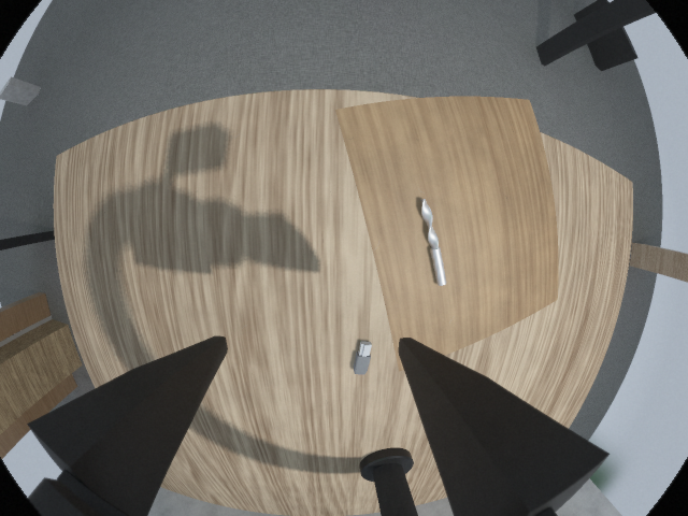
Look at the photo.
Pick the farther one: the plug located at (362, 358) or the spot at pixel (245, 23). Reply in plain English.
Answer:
Comparing how far the plug located at (362, 358) and the spot at pixel (245, 23) are from the camera, the farther is the spot at pixel (245, 23).
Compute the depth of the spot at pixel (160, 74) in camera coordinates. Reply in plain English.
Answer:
From the lens, the spot at pixel (160, 74) is about 773 millimeters away.
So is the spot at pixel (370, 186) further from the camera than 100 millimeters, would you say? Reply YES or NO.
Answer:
YES
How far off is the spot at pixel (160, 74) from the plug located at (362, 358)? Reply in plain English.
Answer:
The direct distance between the plug located at (362, 358) and the spot at pixel (160, 74) works out to 1528 millimeters.
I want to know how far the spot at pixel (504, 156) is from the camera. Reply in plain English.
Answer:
Seen from the camera, the spot at pixel (504, 156) lies at a depth of 242 millimeters.
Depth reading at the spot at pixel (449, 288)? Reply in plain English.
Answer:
The distance between the camera and the spot at pixel (449, 288) comes out to 265 millimeters.
